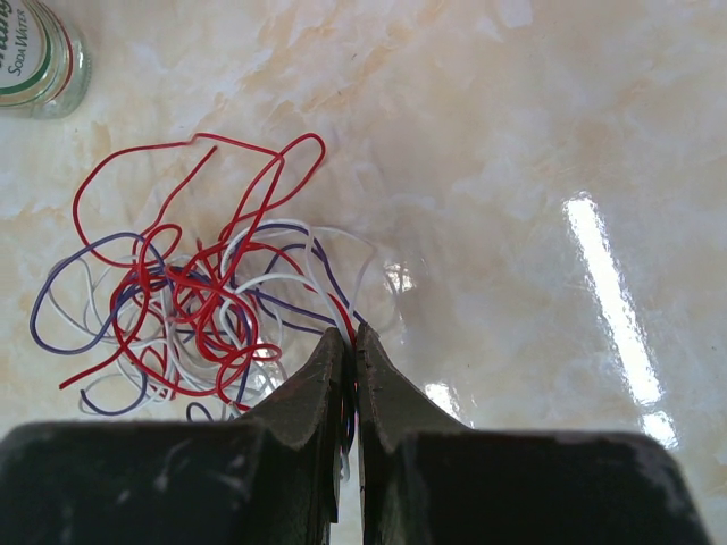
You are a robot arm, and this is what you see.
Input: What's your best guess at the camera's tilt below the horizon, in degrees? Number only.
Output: 74
